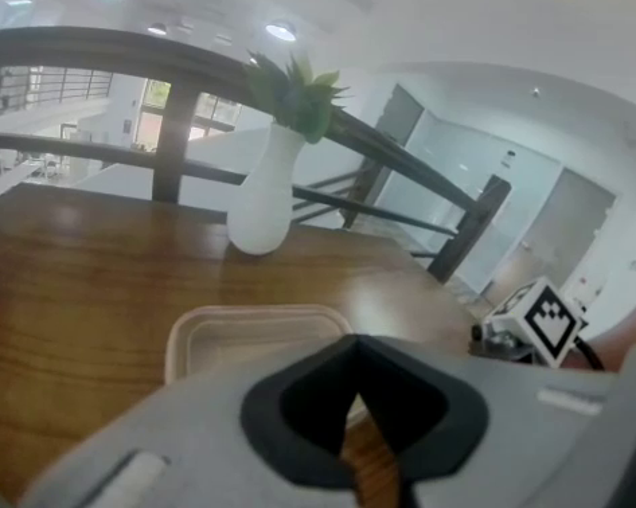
Prompt: Pixel <453, 336> or pixel <253, 337>, which one's closer?
Response: pixel <253, 337>

Prompt: Pixel <218, 362> or the container at <252, 332>, which one's closer?
Response: pixel <218, 362>

Prompt: Pixel <421, 211> or pixel <377, 120>, which one's closer?
Response: pixel <377, 120>

Prompt: Pixel <445, 79> or pixel <240, 256>, which one's closer?
Response: pixel <240, 256>

